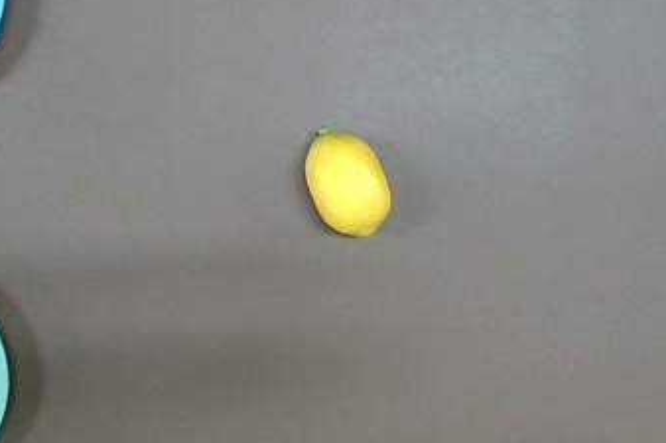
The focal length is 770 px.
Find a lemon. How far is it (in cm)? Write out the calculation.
Position in the image: (347, 186)
Edge pixels: (323, 128), (369, 235)
Apparent span = sqrt((369 - 323)**2 + (235 - 128)**2) = 116 px
True span ~ 9.3 cm
Distance = focal length * true span / apparent span = 770 * 9.3 / 116 = 61.7 cm
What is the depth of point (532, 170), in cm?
64.0
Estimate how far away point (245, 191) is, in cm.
64.4
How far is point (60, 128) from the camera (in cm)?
64.1
